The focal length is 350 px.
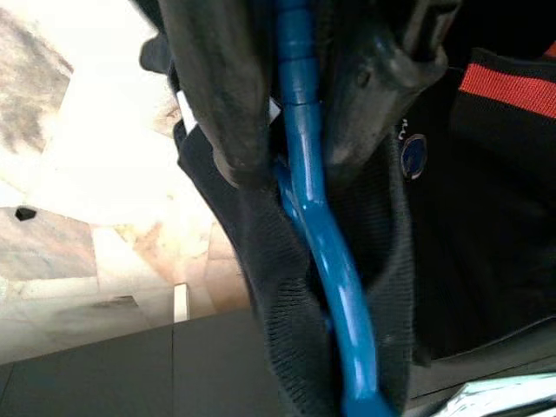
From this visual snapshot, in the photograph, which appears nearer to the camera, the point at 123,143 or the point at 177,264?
the point at 123,143

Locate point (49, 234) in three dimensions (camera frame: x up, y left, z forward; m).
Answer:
(-0.050, 0.579, 0.873)

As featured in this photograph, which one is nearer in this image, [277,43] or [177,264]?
[277,43]

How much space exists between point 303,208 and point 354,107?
2.5cm

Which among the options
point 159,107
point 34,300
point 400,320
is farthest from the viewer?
point 34,300

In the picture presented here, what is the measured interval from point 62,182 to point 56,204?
0.066 m

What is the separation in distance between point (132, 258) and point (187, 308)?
230 millimetres

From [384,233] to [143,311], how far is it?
1.143m

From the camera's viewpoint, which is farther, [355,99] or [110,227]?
[110,227]

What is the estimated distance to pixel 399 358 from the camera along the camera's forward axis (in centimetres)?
8.3

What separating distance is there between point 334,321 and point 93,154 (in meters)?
0.837

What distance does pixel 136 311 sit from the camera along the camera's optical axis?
108.7 centimetres

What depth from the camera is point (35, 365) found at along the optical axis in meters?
0.852

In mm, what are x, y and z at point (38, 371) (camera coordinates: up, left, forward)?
(-383, 582, 840)

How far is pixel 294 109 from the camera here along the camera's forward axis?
2.71 inches

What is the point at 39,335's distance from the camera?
1045mm

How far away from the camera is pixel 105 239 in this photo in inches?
36.09

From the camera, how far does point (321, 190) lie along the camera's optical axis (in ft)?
0.245

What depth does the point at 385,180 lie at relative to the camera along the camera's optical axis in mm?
88

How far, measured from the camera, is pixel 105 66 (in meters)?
0.677

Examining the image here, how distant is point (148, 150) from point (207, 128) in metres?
0.803

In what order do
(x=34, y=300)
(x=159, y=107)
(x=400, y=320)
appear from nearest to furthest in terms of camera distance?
(x=400, y=320) → (x=159, y=107) → (x=34, y=300)

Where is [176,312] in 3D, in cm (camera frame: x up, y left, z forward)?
(-28.3, 29.2, 100.1)
